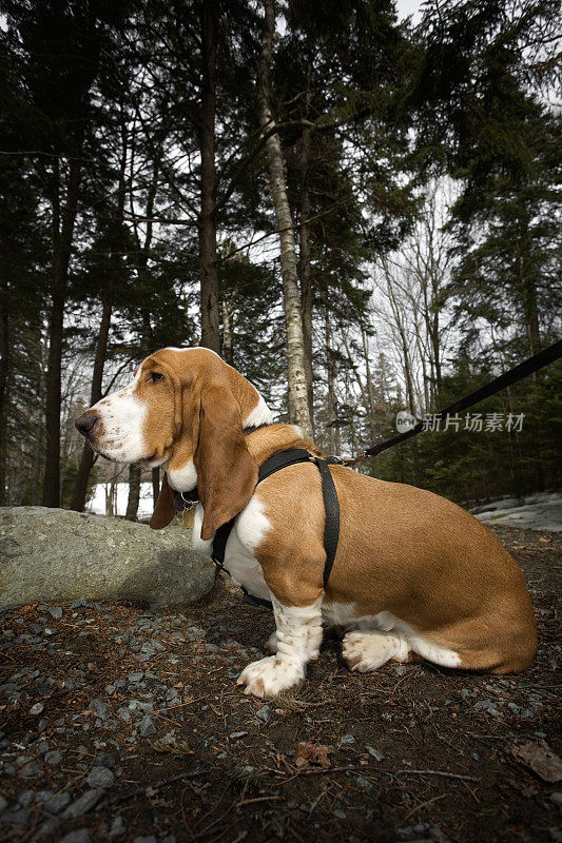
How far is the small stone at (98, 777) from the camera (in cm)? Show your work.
Endpoints: (85, 778), (114, 778)
Actual size ≈ 2.8 cm
Size in the image = 114 − 85 = 29 px
Focal length ≈ 490 px
Distance from the camera = focal length × actual size ÷ size in the image = 490 × 2.8 ÷ 29 = 47.3 cm
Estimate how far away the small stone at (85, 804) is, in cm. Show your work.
Endpoints: (65, 819), (102, 789)
Actual size ≈ 4.4 cm
Size in the image = √((102 − 65)² + (819 − 789)²) = 48 px
Distance from the camera = focal length × actual size ÷ size in the image = 490 × 4.4 ÷ 48 = 44.9 cm
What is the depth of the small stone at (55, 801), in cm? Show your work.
Endpoints: (47, 811), (68, 792)
Actual size ≈ 2.5 cm
Size in the image = √((68 − 47)² + (811 − 792)²) = 28 px
Distance from the camera = focal length × actual size ÷ size in the image = 490 × 2.5 ÷ 28 = 43.8 cm
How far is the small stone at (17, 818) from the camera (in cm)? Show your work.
Endpoints: (1, 815), (28, 820)
Actual size ≈ 2.4 cm
Size in the image = √((28 − 1)² + (820 − 815)²) = 27 px
Distance from the camera = focal length × actual size ÷ size in the image = 490 × 2.4 ÷ 27 = 43.6 cm
